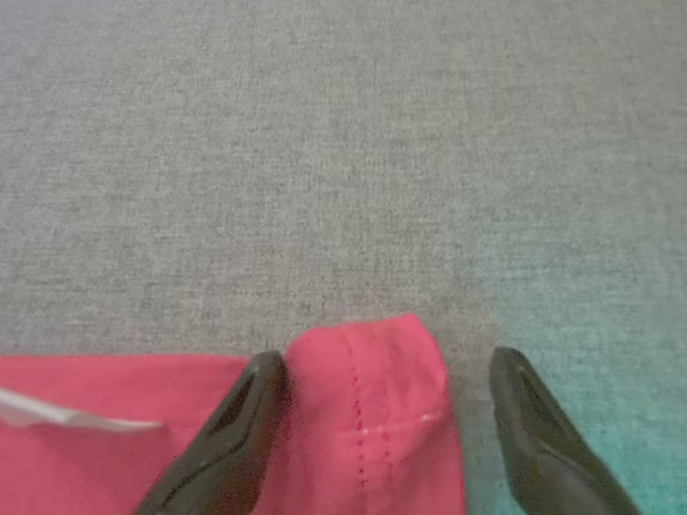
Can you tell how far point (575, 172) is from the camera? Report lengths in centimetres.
around 12.4 cm
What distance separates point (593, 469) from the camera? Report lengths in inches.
around 2.8 in
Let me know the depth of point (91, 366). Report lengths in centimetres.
around 10.9 cm
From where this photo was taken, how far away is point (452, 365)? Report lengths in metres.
around 0.100 m
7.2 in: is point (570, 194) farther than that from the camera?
no
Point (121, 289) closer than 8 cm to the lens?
no
